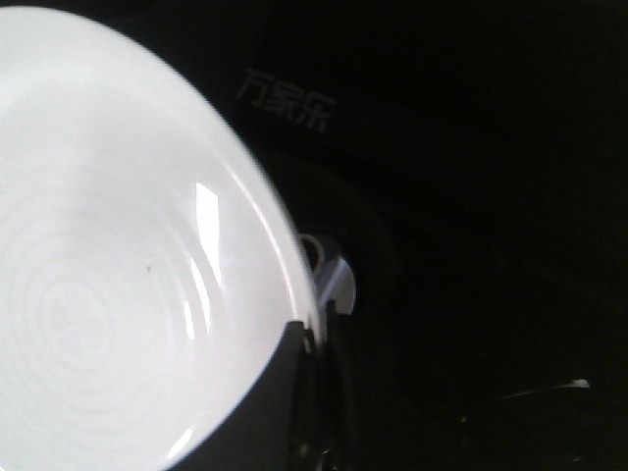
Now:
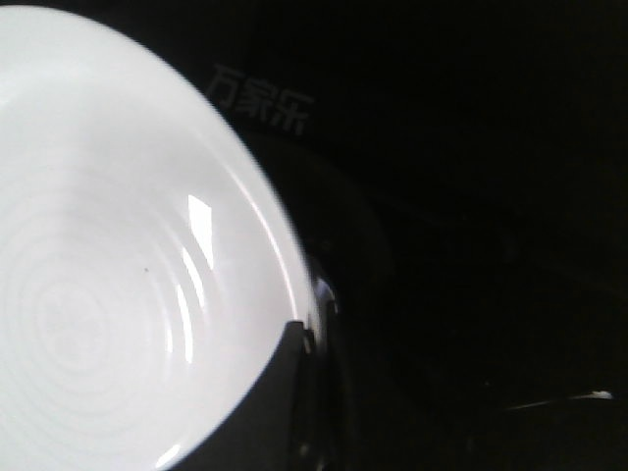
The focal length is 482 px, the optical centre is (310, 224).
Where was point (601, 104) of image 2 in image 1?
[590, 109]
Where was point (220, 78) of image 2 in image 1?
[251, 81]
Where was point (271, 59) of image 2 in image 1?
[298, 64]
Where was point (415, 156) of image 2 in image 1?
[425, 152]
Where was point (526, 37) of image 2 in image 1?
[525, 50]
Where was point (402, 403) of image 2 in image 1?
on the gripper
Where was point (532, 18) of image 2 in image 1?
[530, 33]
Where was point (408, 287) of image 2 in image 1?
[417, 268]
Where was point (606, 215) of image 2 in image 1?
[593, 206]
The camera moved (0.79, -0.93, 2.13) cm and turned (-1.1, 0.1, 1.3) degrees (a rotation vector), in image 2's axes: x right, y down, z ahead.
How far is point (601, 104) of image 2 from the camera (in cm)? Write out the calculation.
Match in image 1: (590, 109)
Lens distortion: small
With the camera's turn undone = (590, 109) rotated by (1.1, -0.1, -1.3) degrees = (587, 93)
Shift in x = 587 - 601 = -14 px
Pixels from centre = 587 - 310 = 277 px
Depth = (focal length × move right - pixels from centre × move ahead) / shift = (482 × 0.79 - 277 × 2.13) / (-14) = (380.78 - 590.01) / (-14) = -209.23 / (-14) = 14.9 cm
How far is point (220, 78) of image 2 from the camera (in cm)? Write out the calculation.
Match in image 1: (251, 81)
Lens distortion: small
With the camera's turn undone = (251, 81) rotated by (1.1, -0.1, -1.3) degrees = (246, 72)
Shift in x = 246 - 220 = 26 px
Pixels from centre = 246 - 310 = -64 px
Depth = (focal length × move right - pixels from centre × move ahead) / shift = (482 × 0.79 - (-64) × 2.13) / 26 = (380.78 - (-136.32)) / 26 = 517.1 / 26 = 19.9 cm
